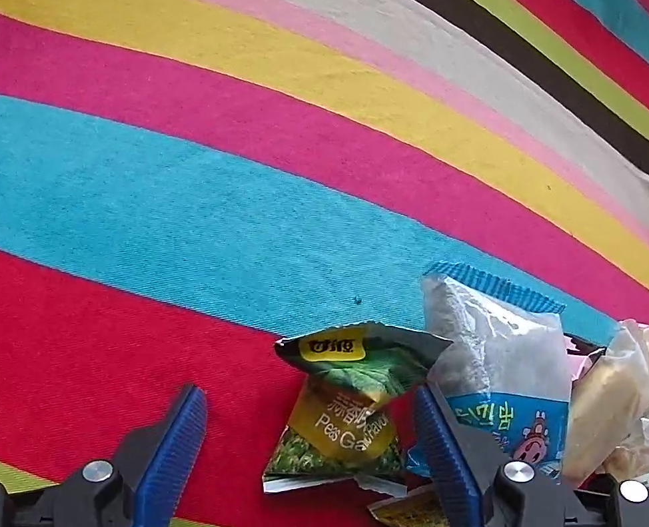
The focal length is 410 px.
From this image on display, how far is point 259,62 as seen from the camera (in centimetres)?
17.8

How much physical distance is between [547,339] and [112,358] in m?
0.15

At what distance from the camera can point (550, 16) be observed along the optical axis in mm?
289

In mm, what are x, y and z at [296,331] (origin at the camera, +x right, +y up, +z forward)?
(-10, -24, 141)

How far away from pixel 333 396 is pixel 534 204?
17.4 centimetres

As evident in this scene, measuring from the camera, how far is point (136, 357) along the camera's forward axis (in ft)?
0.39

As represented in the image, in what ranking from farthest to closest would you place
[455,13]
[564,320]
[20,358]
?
[455,13]
[564,320]
[20,358]

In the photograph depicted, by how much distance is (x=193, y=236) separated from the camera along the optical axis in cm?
14.0

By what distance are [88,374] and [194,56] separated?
0.14 m

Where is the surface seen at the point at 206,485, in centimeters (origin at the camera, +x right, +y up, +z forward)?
(-3.7, -7.0, 11.2)

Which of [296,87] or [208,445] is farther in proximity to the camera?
[296,87]

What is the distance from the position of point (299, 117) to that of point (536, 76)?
0.722ft

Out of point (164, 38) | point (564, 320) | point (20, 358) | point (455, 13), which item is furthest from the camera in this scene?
point (455, 13)

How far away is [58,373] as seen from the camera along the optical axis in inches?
4.23

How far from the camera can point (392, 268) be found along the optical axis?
6.48 inches

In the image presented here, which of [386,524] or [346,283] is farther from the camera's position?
[346,283]

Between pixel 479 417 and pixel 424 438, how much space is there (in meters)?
0.02

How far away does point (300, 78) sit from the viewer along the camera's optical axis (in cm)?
18.4

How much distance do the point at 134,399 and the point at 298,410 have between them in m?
0.05

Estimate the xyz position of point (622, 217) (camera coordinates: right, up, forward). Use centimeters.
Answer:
(24.0, 4.1, 26.7)

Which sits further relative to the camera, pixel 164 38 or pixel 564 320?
pixel 564 320

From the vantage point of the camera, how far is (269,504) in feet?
0.38

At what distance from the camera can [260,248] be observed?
14.7cm
